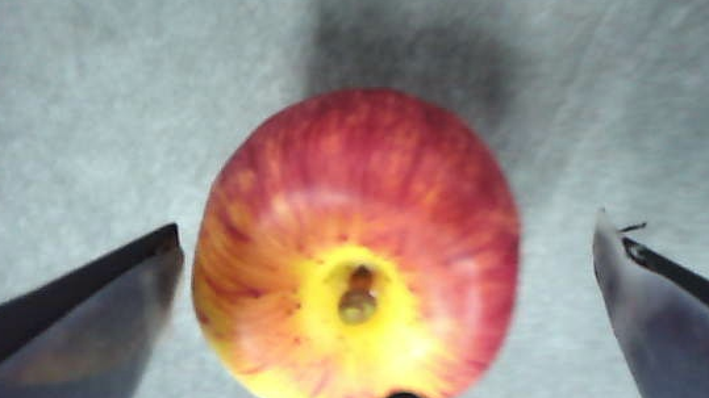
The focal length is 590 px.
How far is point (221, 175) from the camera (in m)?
0.122
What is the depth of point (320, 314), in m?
0.114
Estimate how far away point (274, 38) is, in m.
0.174
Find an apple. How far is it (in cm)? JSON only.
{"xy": [355, 260], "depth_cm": 11.2}
